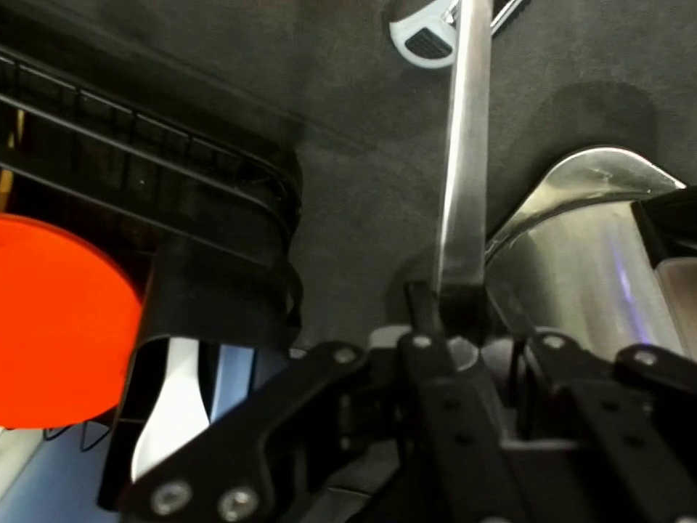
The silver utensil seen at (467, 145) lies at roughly 0.161 metres from the camera.
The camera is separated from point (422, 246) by 0.341 metres.
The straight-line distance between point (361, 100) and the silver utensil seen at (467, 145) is 0.136 metres.
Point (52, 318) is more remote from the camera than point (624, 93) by 0.055 metres.
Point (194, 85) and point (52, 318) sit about 0.160 metres from each other.
